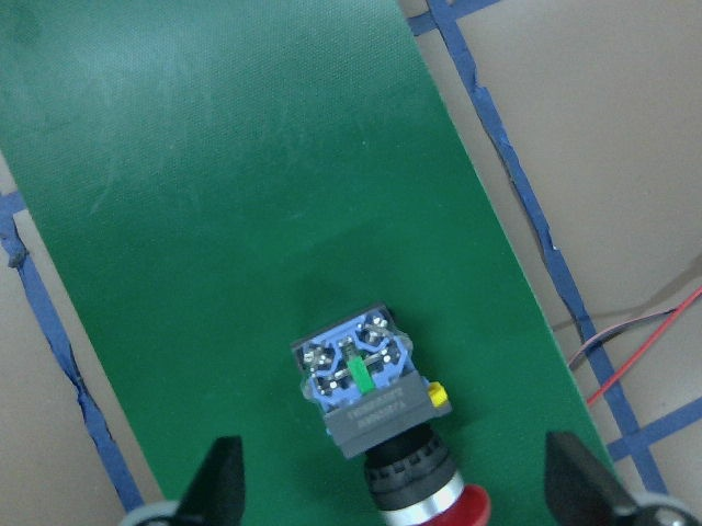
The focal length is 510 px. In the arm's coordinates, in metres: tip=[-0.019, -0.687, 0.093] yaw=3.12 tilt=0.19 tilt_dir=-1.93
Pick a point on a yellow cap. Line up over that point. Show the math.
Yellow cap: at (437, 393)
Spot straight below the gripper: (390, 446)
Error right in the picture ≈ 0.016 m
Error up in the picture ≈ 0.015 m
Picture right, in the arm's axes = (cos(yaw), sin(yaw)) = (cos(3.12), sin(3.12)) = (-1.000, 0.022)
Picture up, in the arm's axes = (-sin(yaw), cos(yaw)) = (-0.022, -1.000)
Move = error right · picture right + error up · picture up = 0.016 · (-1.000, 0.022) + 0.015 · (-0.022, -1.000) = (-0.016, -0.015) m
Goal = tip + move = (-0.019, -0.687) + (-0.016, -0.015) = (-0.035, -0.702) m
Distance to move = √((-0.016)² + (-0.015)²) = 0.022 m
Lined up already (within 0.02 m)? 0.022 ≥ 0.02, so no
